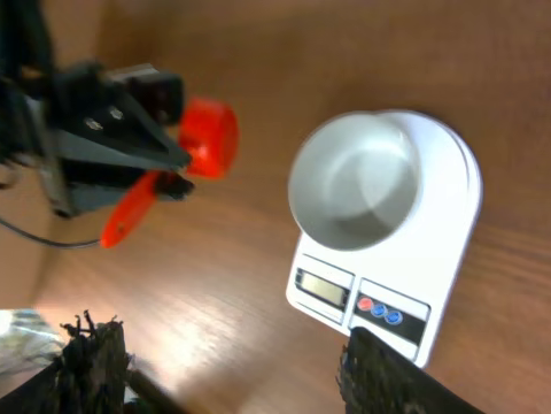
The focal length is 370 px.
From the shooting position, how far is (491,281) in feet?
1.083

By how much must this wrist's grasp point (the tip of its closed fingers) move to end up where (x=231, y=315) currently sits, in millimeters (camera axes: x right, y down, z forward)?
(-50, 109, 396)

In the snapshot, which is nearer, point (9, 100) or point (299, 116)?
point (9, 100)

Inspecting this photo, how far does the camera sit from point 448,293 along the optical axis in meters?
0.337

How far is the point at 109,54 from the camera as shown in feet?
2.743

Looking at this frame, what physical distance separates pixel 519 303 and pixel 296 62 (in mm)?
362

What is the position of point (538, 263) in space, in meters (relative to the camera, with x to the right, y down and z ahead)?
(0.207, 0.045, 0.314)

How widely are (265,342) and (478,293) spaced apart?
236 mm

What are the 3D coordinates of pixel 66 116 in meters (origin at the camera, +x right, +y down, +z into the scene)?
(-0.127, -0.055, 0.213)

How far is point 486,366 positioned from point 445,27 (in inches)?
12.52

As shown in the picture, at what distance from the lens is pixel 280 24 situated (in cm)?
52.4

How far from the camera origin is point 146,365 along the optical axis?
0.577m

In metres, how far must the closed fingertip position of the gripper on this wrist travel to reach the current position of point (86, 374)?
0.037

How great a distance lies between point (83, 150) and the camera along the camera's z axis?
212 mm

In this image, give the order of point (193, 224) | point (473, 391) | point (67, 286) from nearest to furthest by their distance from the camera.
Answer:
point (473, 391) < point (193, 224) < point (67, 286)

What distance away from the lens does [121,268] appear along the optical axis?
0.664 m

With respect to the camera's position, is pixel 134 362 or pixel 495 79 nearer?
pixel 495 79

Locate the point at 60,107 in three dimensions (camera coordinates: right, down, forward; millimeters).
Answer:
(-134, -62, 218)

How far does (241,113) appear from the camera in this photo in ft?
1.776

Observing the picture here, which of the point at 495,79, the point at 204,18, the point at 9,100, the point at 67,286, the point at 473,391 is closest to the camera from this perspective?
the point at 9,100

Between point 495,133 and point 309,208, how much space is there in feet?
0.574

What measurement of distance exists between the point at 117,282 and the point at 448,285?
0.556 m

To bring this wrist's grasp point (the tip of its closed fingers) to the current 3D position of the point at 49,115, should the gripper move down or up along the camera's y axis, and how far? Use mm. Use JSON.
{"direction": "up", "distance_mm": 89}

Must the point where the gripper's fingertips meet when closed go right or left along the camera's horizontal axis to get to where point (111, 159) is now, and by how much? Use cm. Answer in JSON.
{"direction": "left", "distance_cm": 8.9}

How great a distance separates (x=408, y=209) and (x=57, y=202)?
0.281 meters

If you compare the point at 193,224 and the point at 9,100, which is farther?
the point at 193,224

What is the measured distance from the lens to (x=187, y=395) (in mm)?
515
